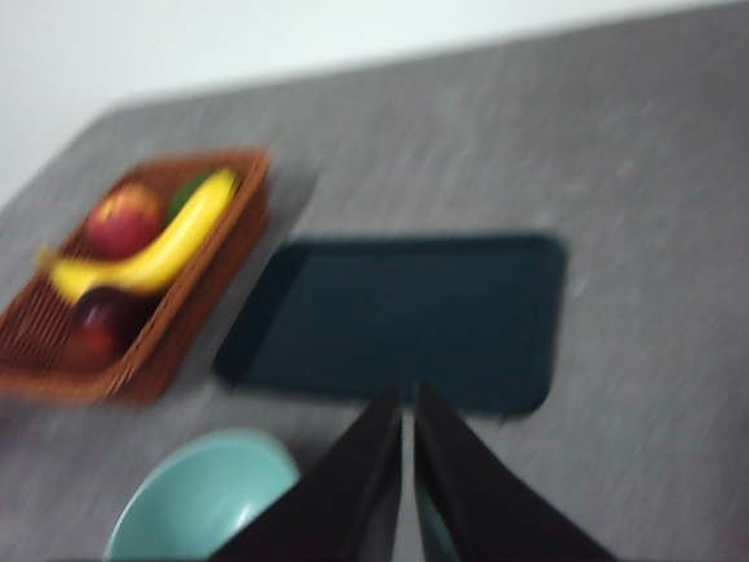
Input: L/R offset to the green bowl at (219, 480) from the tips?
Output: 11.6 centimeters left
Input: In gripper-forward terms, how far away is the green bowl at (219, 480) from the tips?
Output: 19.0 centimeters
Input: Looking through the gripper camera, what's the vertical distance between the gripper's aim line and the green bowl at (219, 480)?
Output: 18.9 centimeters down
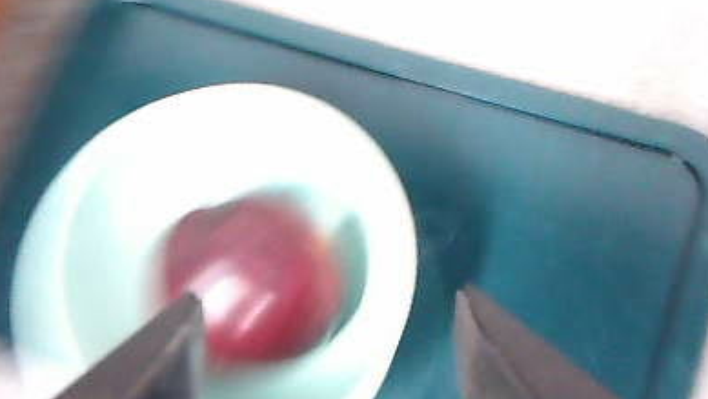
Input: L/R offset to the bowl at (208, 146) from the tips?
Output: 4.1 centimeters left
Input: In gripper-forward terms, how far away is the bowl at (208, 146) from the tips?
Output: 15.3 centimeters
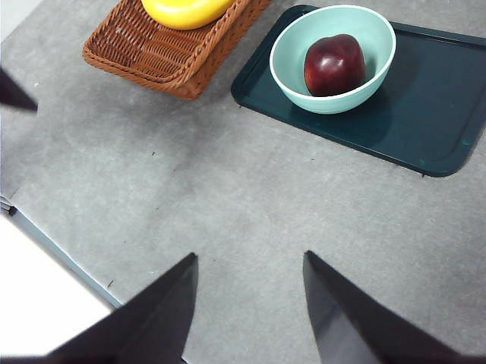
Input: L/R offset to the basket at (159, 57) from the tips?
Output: 12.7 centimeters left
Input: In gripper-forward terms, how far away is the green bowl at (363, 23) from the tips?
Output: 27.6 centimeters
